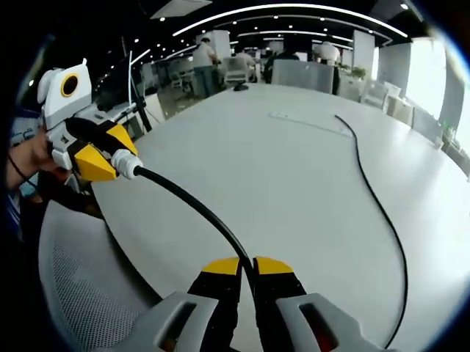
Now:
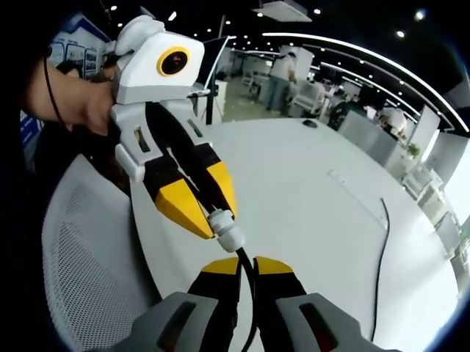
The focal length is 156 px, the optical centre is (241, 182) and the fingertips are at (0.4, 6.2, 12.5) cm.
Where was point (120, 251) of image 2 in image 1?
[109, 266]
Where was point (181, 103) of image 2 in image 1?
[88, 108]
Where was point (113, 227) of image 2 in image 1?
[96, 248]
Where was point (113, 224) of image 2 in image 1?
[95, 245]
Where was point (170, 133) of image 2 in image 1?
[81, 127]
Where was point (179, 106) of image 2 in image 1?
[87, 111]
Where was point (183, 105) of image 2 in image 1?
[90, 109]
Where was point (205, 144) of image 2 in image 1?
[106, 121]
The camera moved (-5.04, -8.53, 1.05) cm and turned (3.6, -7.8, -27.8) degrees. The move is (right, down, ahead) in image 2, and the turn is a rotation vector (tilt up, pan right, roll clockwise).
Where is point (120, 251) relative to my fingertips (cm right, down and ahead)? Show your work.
In image 1: (109, 266)
Lens distortion: too large to triangulate
Depth by eye ~ 19.3 cm
Right of the camera ~ -21.5 cm
Down from the camera ~ 12.3 cm
From the fingertips = (right, down, depth) - fingertips = (-21.5, 12.3, 19.3) - (0.4, 6.2, 12.5) = (-21.9, 6.1, 6.8) cm
Between the fingers? no
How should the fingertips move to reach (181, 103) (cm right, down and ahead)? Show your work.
In image 1: (88, 108)
Lens distortion: too large to triangulate
Depth by eye ~ 13.9 cm
Right of the camera ~ -6.3 cm
Down from the camera ~ -8.3 cm
From the fingertips = (right, down, depth) - fingertips = (-6.3, -8.3, 13.9) - (0.4, 6.2, 12.5) = (-6.7, -14.5, 1.4) cm
Between the fingers? no
